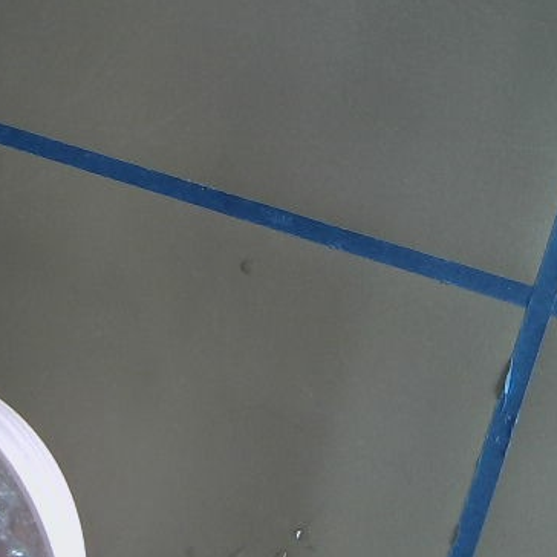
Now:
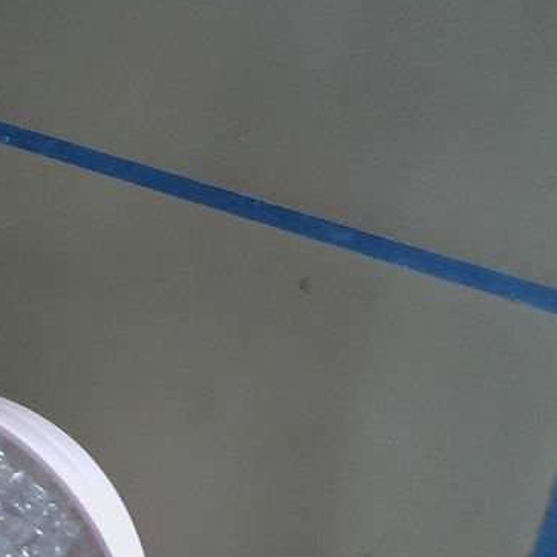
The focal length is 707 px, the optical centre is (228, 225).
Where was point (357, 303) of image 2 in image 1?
[294, 285]
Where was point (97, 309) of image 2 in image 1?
[46, 291]
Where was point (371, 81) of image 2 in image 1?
[309, 73]
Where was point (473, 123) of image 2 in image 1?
[405, 112]
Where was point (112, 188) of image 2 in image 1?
[63, 174]
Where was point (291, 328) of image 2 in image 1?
[232, 308]
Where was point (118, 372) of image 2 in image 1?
[66, 351]
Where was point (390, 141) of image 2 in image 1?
[327, 130]
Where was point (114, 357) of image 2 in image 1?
[62, 337]
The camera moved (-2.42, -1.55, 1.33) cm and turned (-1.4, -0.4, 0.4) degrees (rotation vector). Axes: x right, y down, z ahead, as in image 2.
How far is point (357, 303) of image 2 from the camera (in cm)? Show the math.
Match in image 1: (294, 285)
Lens distortion: small
Without the rotation = (294, 285) rotated by (1.4, 0.4, -0.4) degrees = (299, 267)
Shift in x = 299 - 357 = -58 px
Pixels from centre = 299 - 228 = 71 px
Depth = (focal length × move right - pixels from centre × move ahead) / shift = (707 × (-2.42) - 71 × 1.33) / (-58) = (-1710.94 - 94.43) / (-58) = -1805.37 / (-58) = 31.1 cm
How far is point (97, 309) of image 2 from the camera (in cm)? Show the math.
Match in image 1: (46, 291)
Lens distortion: small
Without the rotation = (46, 291) rotated by (1.4, 0.4, -0.4) degrees = (52, 275)
Shift in x = 52 - 97 = -45 px
Pixels from centre = 52 - 228 = -176 px
Depth = (focal length × move right - pixels from centre × move ahead) / shift = (707 × (-2.42) - (-176) × 1.33) / (-45) = (-1710.94 - (-234.08)) / (-45) = -1476.86 / (-45) = 32.8 cm
